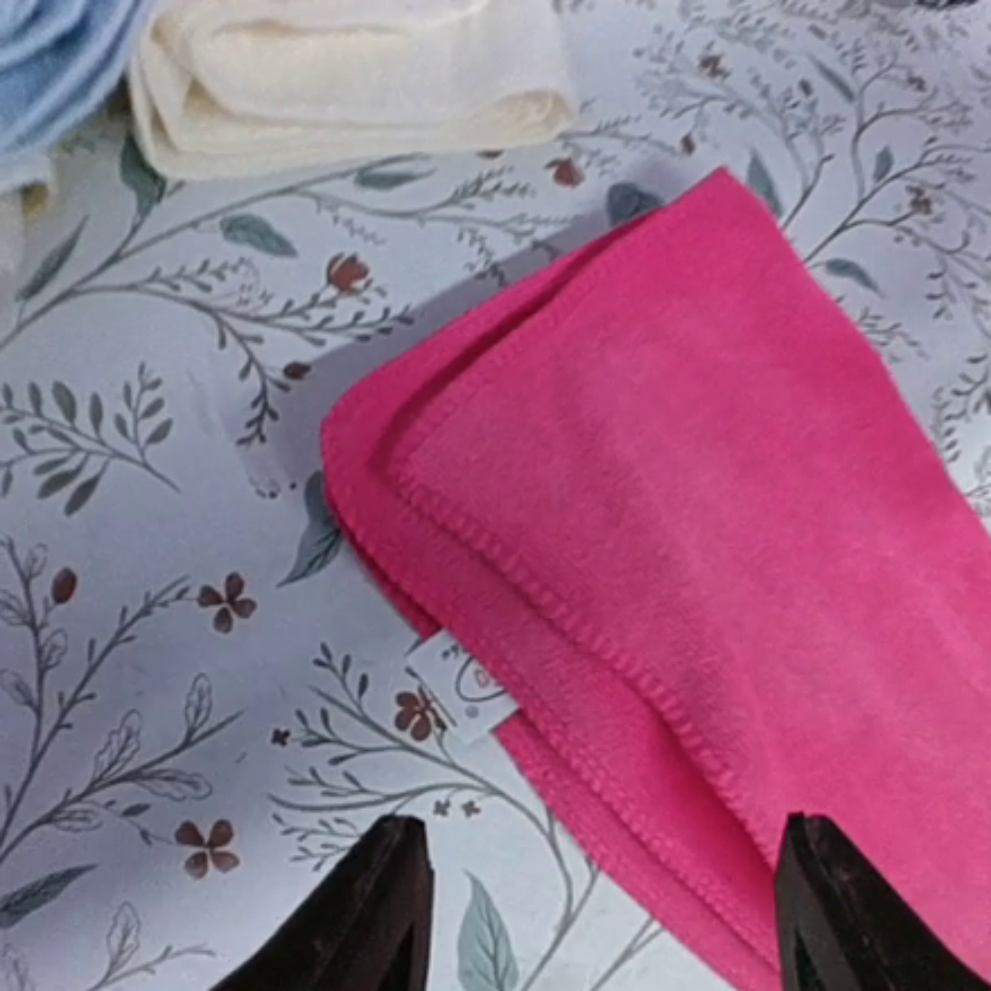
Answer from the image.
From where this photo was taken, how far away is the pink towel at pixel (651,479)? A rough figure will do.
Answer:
Around 19 centimeters
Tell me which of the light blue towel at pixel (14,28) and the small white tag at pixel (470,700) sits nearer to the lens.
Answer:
The light blue towel
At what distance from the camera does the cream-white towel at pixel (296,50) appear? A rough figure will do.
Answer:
Around 18 centimeters
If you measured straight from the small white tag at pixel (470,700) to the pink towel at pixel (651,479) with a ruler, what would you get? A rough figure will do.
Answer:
Around 7 centimeters
